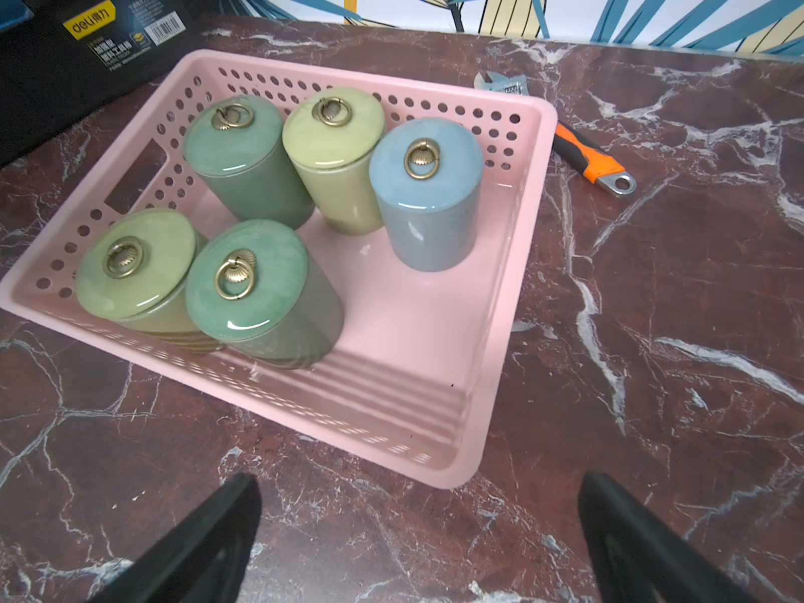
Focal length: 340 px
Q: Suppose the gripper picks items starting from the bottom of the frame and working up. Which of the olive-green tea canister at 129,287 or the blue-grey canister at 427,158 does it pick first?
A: The olive-green tea canister.
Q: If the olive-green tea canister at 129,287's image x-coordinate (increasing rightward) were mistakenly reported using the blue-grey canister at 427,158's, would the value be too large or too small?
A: Too large.
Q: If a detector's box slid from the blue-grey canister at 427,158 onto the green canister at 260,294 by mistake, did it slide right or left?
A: Left.
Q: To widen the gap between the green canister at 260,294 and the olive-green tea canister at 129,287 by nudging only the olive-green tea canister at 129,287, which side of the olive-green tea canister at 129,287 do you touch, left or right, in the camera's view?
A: Right.
